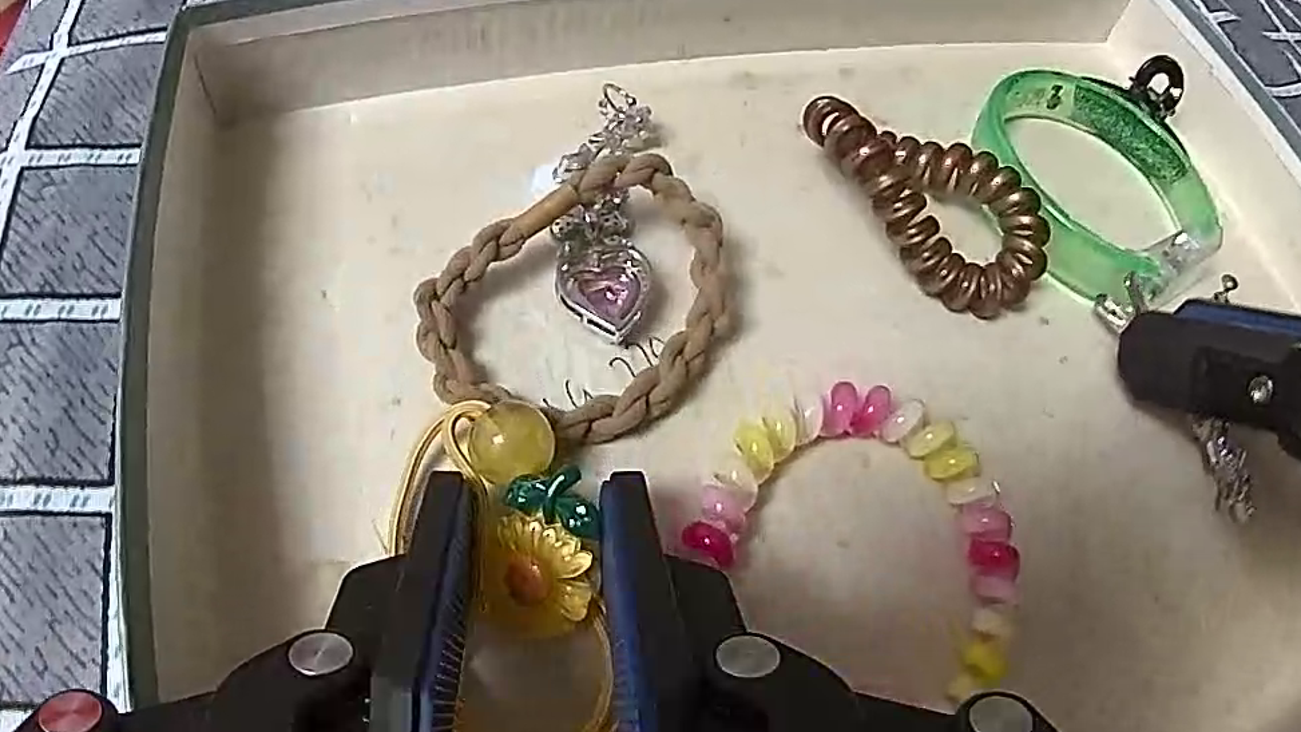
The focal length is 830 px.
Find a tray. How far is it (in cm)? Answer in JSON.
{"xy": [332, 135], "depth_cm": 18.2}
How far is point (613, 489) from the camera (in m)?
0.115
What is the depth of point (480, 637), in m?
0.119
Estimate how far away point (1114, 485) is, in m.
0.135
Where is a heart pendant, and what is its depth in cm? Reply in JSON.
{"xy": [599, 285], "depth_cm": 15.3}
